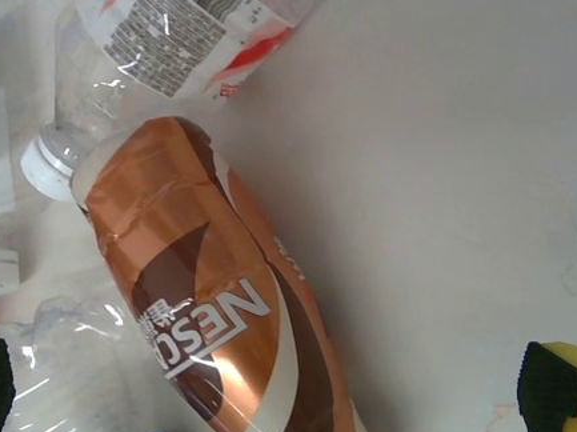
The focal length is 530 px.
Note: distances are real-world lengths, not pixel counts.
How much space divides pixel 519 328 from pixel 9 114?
0.283 m

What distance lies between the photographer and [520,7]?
167 millimetres

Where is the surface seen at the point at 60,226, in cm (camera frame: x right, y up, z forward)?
(-11.9, -0.5, 26.7)

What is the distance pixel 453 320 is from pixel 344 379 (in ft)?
0.130

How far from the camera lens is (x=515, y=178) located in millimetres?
166

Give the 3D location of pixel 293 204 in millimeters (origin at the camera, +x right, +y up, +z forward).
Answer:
(2, 5, 203)

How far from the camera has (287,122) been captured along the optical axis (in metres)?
0.206

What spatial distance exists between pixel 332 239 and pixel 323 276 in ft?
0.046

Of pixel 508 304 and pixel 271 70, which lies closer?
pixel 508 304

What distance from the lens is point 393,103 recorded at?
18.6 centimetres

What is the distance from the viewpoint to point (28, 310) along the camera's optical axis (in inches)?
10.81

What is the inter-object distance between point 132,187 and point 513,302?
0.401ft

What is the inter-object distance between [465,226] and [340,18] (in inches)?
3.55

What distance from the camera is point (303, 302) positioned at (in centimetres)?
16.5

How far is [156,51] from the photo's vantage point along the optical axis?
0.166 metres

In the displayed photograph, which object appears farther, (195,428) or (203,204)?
(195,428)

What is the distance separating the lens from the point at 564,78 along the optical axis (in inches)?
6.32

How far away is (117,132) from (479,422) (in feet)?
0.482

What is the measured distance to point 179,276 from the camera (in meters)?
0.153

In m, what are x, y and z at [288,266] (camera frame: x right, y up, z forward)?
(0.000, -0.016, 0.170)
